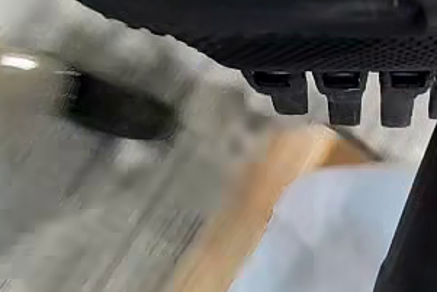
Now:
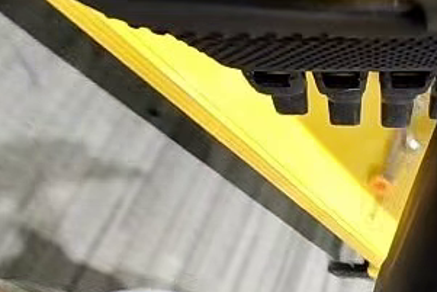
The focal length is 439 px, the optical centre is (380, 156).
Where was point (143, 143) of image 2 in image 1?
hidden
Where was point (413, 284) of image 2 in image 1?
on the gripper
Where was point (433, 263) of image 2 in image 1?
on the gripper
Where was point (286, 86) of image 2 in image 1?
on the gripper
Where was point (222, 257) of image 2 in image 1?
out of view
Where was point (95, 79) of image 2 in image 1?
out of view
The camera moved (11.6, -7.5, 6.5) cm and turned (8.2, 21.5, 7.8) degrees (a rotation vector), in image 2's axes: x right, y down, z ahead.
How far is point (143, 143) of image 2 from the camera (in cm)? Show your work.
Match in image 1: hidden, so can't triangulate
Estimated depth ≈ 69.7 cm
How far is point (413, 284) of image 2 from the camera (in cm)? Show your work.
Match in image 1: it moves with the camera, so can't triangulate
Estimated depth ≈ 7.5 cm
